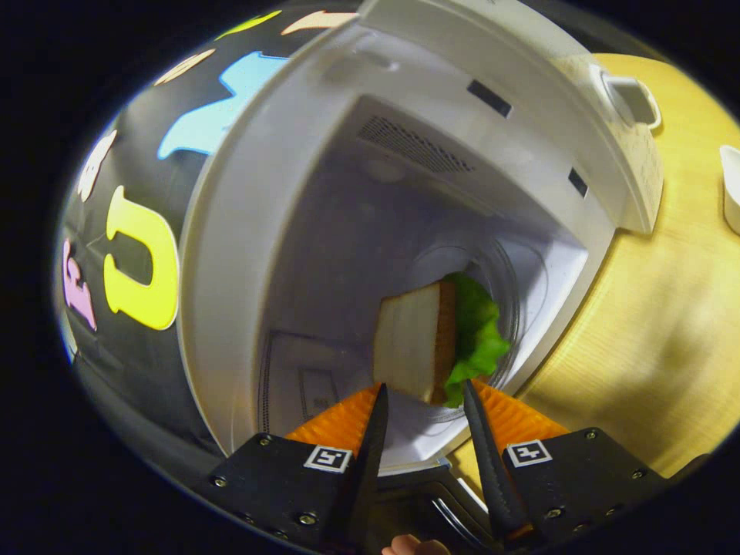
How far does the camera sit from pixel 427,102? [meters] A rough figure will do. about 0.06m
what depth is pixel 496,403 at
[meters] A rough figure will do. about 0.10m
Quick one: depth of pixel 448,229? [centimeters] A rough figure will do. about 27cm
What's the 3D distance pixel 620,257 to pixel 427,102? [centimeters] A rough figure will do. about 20cm
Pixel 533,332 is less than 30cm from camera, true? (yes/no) yes
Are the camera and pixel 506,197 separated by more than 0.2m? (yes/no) no
